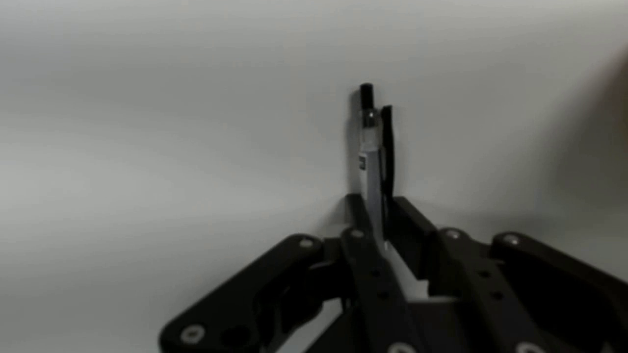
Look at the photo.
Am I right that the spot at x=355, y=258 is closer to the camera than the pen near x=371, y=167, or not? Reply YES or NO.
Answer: YES
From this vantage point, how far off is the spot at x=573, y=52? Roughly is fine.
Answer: The z-distance from the camera to the spot at x=573, y=52 is 145mm.
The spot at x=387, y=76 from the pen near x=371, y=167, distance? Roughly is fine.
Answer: Measured in 3D, the distance from the spot at x=387, y=76 to the pen near x=371, y=167 is 39mm.
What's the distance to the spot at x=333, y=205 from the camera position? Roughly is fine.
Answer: From the look of it, the spot at x=333, y=205 is 171mm from the camera.
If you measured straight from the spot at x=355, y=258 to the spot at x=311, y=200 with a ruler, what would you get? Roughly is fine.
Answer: The vector from the spot at x=355, y=258 to the spot at x=311, y=200 has a length of 67mm.
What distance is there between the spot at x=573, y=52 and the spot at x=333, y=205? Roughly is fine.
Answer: The distance separating the spot at x=573, y=52 and the spot at x=333, y=205 is roughly 117mm.
